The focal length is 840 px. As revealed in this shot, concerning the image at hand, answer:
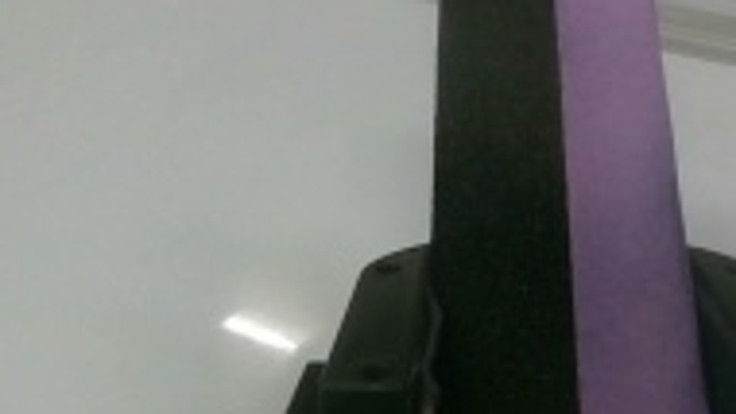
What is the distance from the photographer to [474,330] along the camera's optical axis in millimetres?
89

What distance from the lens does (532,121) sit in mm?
106

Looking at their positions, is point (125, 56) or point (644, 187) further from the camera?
point (125, 56)

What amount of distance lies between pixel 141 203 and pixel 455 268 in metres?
0.15

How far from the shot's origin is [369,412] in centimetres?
7.3

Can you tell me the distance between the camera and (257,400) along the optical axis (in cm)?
18.1

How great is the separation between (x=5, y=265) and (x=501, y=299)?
166 mm

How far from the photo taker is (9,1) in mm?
294

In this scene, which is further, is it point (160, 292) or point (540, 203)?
point (160, 292)

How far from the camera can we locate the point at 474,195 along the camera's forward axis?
0.10 m

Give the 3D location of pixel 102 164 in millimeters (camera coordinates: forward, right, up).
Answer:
(237, -70, 11)

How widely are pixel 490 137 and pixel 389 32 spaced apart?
150mm

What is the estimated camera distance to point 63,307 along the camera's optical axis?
0.21 meters

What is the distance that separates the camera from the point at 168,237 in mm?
215

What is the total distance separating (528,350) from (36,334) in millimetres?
150

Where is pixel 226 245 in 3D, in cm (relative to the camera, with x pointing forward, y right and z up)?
(21.0, -3.4, -1.0)

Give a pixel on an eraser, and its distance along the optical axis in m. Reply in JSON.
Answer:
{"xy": [582, 334], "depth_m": 0.087}

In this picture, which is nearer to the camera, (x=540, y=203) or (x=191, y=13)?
(x=540, y=203)
